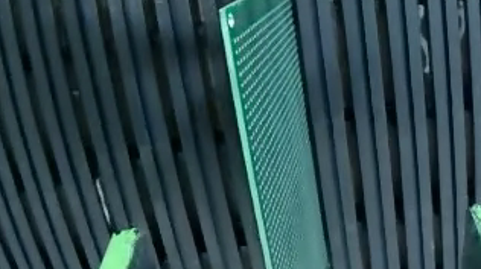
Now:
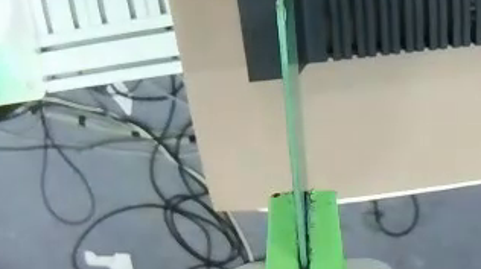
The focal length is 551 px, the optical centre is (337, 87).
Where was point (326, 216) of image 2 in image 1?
moved
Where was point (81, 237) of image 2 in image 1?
out of view
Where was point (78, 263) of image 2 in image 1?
out of view
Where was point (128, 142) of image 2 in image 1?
out of view
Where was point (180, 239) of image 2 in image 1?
out of view
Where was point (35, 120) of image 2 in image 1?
out of view
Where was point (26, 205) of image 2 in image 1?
out of view
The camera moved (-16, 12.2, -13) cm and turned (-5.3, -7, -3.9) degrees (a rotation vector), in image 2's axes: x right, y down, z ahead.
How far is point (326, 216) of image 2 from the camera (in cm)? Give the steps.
Match in image 1: it moved, so can't triangulate
Estimated depth ≈ 13.2 cm
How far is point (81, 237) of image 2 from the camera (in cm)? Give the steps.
Match in image 1: out of view, so can't triangulate
Estimated depth ≈ 142.2 cm
